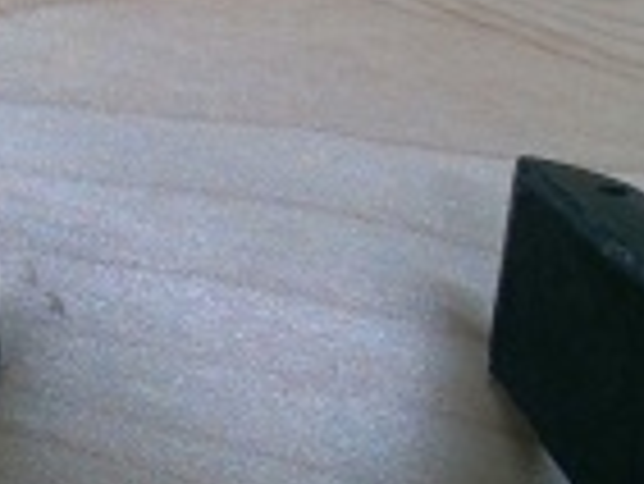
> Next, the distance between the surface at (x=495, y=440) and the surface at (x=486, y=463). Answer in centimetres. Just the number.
0.3
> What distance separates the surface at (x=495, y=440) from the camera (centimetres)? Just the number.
10.9
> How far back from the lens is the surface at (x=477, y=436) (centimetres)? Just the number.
10.9
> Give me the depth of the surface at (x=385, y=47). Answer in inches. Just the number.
5.1
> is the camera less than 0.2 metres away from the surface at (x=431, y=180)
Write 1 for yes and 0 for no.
1
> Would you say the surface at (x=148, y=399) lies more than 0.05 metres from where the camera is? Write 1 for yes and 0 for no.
1
